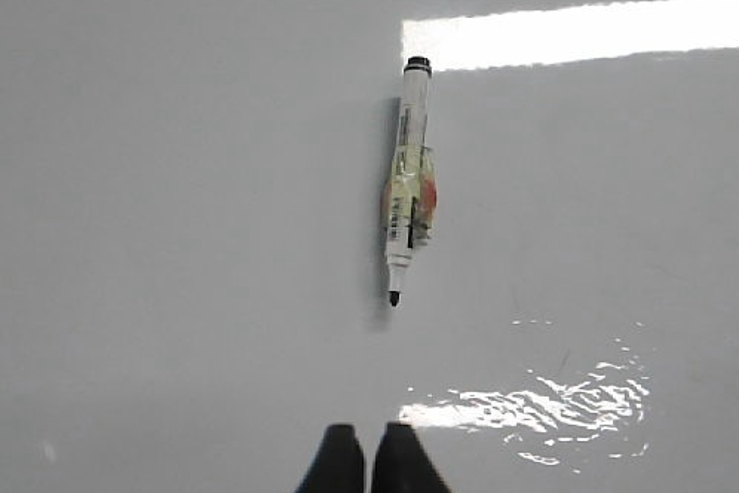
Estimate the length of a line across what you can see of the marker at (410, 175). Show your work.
Actual size ~ 11.3 cm
Endpoints: (408, 265), (413, 57)
Size in the image = sqrt((413 - 408)**2 + (265 - 57)**2) = 208 px
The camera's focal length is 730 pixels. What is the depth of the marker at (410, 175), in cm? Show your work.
Distance from the camera = focal length * actual size / size in the image = 730 * 11.3 / 208 = 39.7 cm
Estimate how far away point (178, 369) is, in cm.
38.7
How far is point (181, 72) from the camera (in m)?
0.424
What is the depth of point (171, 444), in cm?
37.8
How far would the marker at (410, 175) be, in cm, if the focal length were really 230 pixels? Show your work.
Distance from the camera = focal length * actual size / size in the image = 230 * 11.3 / 208 = 12.5 cm
